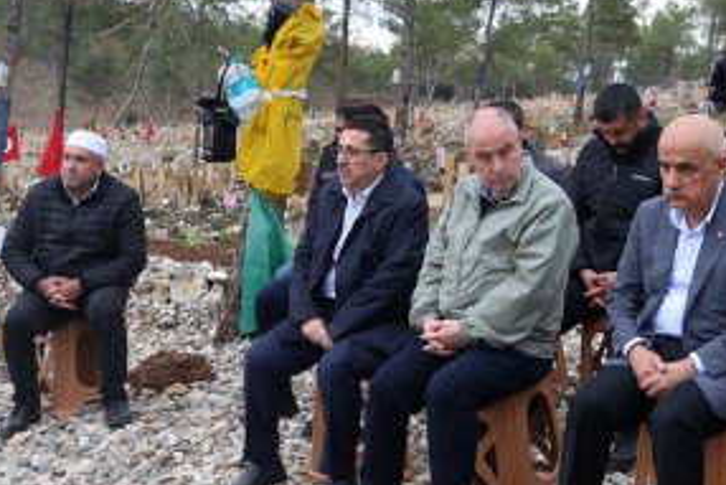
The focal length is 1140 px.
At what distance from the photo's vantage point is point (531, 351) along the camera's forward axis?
418 centimetres

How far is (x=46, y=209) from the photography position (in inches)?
238

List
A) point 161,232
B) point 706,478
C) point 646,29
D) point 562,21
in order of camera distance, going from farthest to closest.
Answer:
point 646,29, point 562,21, point 161,232, point 706,478

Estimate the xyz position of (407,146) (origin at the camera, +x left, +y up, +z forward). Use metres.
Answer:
(-0.76, 1.66, 19.48)

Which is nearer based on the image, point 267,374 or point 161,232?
point 267,374

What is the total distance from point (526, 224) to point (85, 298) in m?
2.71

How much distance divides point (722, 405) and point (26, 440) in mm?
3754

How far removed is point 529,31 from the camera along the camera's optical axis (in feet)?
84.1

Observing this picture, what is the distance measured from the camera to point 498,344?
13.6 ft

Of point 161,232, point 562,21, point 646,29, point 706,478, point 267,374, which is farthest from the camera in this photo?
point 646,29

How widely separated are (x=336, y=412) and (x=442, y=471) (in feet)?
2.16

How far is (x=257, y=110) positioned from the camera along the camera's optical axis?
6.39 meters

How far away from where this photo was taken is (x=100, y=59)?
1359 inches

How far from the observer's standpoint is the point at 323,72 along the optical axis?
2981 centimetres

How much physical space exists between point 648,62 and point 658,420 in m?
67.0

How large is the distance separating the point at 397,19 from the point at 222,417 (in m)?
20.2

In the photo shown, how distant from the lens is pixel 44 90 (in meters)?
77.6

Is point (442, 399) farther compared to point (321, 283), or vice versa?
point (321, 283)

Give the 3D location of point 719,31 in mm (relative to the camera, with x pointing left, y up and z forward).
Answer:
(-14446, 8543, 45852)

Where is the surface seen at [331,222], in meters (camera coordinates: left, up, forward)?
(0.14, 0.09, 4.94)

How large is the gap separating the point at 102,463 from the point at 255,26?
29.0 ft

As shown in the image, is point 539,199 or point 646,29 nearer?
point 539,199

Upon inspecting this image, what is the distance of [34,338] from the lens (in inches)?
238
